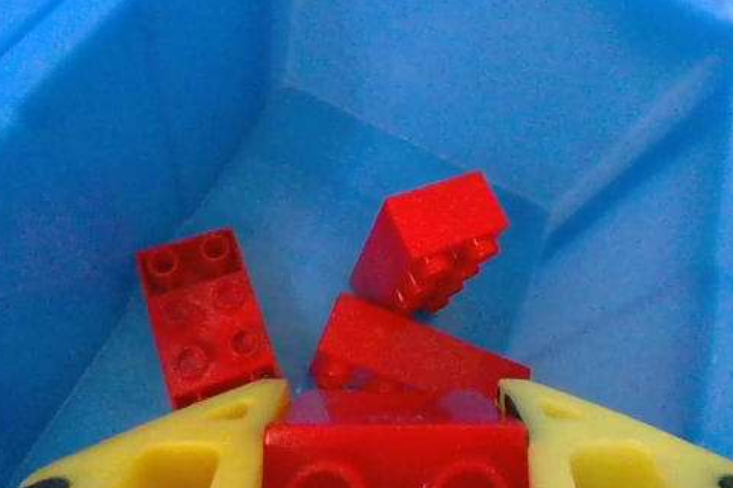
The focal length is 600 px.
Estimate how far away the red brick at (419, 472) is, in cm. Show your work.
Physical span ≈ 3.1 cm
Edges: (263, 472), (526, 472)
Apparent span = 526 - 263 = 263 px
Distance from the camera = focal length · physical span / apparent span = 600 · 3.1 / 263 = 7.1 cm
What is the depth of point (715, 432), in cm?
11.0
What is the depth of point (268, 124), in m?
0.24
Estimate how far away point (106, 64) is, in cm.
12.7
